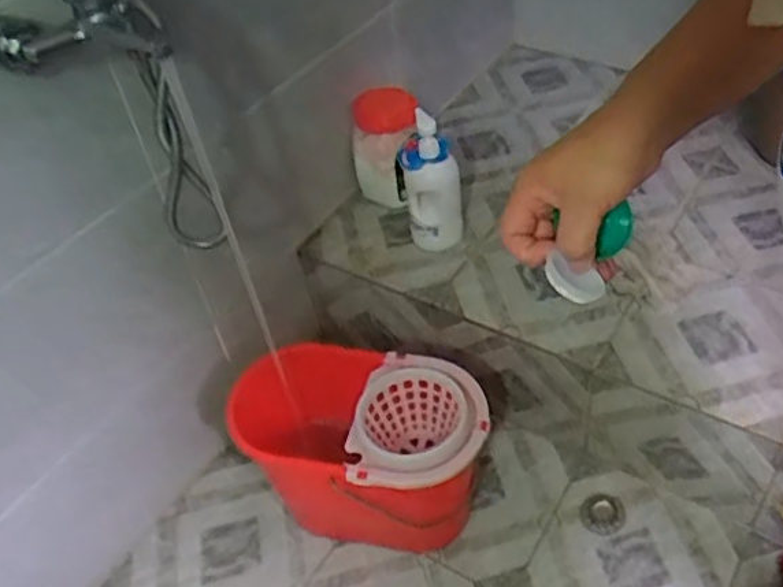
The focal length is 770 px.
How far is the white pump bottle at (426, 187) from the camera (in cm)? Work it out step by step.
Edge pixels: (418, 107), (442, 251)
Real size ≈ 25.5 cm
Apparent size = √((442 − 418)² + (251 − 107)²) = 146 px
Distance = focal length × real size ÷ apparent size = 770 × 25.5 ÷ 146 = 134.5 cm
